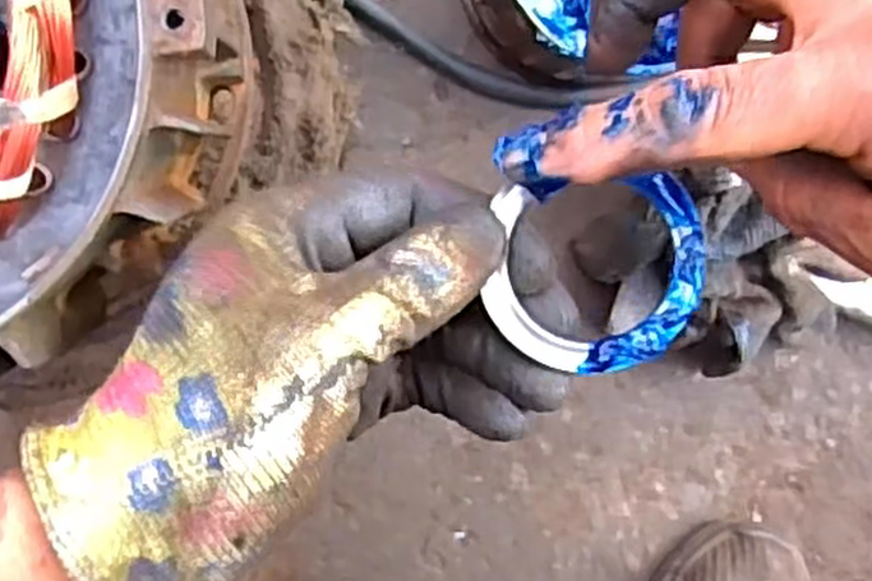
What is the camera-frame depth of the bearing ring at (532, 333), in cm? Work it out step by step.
Edges: (483, 287), (704, 285)
Actual size parallel to the image plane ≈ 6.2 cm
Apparent size = √((704 − 483)² + (287 − 285)²) = 221 px
Focal length ≈ 960 px
Distance from the camera = focal length × actual size / apparent size = 960 × 6.2 / 221 = 26.9 cm
